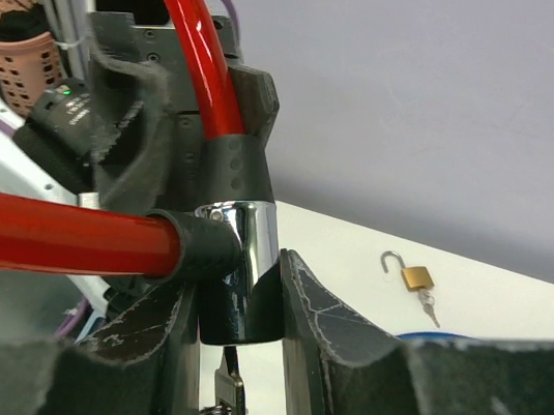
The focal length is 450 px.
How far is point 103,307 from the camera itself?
413 millimetres

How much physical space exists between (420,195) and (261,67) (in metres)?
0.294

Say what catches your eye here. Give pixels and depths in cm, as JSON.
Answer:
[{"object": "small padlock", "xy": [417, 276], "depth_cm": 63.3}, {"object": "barrel", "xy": [243, 237], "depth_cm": 12.5}, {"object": "key", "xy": [230, 403], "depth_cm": 12.3}]

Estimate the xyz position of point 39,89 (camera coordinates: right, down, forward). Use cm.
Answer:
(-36.8, -18.3, 67.0)

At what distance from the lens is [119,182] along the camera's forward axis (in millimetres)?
167

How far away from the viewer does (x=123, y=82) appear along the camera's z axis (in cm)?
17.6

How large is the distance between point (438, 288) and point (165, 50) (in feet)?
1.805

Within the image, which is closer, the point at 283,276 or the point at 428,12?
the point at 283,276

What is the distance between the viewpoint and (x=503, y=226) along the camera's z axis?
66.5cm

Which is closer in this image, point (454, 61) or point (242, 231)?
point (242, 231)

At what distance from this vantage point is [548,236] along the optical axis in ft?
2.157

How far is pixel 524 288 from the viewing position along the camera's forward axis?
659mm

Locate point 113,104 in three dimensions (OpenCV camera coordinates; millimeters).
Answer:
(-67, -42, 179)

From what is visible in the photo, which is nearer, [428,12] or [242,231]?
[242,231]

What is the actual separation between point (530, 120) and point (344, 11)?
252 mm

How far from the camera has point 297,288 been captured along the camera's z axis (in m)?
0.106

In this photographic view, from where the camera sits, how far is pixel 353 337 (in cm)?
7.7

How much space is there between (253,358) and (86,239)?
1.594 feet
